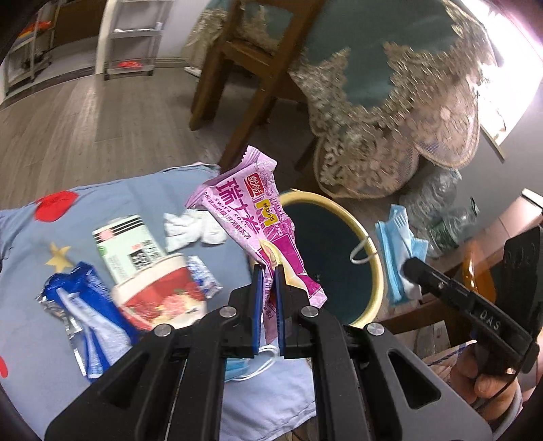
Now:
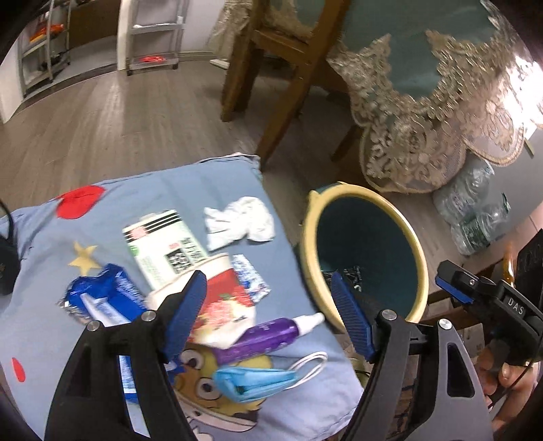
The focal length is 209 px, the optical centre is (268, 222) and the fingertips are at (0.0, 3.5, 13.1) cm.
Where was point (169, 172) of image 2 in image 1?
[136, 180]
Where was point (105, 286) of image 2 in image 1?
[77, 282]
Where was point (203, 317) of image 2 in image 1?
[159, 308]
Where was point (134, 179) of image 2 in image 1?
[104, 186]
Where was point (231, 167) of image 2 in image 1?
[191, 175]
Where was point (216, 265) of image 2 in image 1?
[171, 263]
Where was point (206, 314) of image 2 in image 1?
[161, 306]
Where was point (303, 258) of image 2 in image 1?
[251, 259]
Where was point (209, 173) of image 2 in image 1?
[172, 181]
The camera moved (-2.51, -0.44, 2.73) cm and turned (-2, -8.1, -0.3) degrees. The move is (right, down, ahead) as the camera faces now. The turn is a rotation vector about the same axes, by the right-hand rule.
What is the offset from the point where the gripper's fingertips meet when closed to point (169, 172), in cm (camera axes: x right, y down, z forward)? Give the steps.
Same point in image 1: (136, 180)
Lens distortion: too large to triangulate
Depth ≈ 27.6 cm
Right of the camera ≈ -14.5 cm
Down from the camera ≈ -7.3 cm
Offset = (right, down, depth) − fingertips = (-14.5, -7.3, 27.6) − (0.0, 3.5, 13.1) = (-14.5, -10.8, 14.5) cm
If I closed now, would that point be between the fingertips? no
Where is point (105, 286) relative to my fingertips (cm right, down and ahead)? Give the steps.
Same point in image 1: (77, 282)
Lens distortion: too large to triangulate
Depth ≈ 15.4 cm
Right of the camera ≈ -16.3 cm
Down from the camera ≈ 6.4 cm
Offset = (right, down, depth) − fingertips = (-16.3, 6.4, 15.4) − (0.0, 3.5, 13.1) = (-16.3, 2.9, 2.3) cm
If I closed now, would that point be between the fingertips? no
